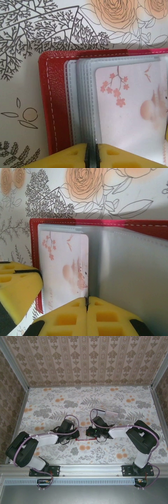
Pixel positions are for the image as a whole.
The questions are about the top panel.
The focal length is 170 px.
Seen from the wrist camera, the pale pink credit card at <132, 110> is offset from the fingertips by 23 millimetres to the right.
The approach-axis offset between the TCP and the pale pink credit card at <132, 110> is 15 millimetres.
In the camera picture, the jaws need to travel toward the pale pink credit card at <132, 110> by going up.
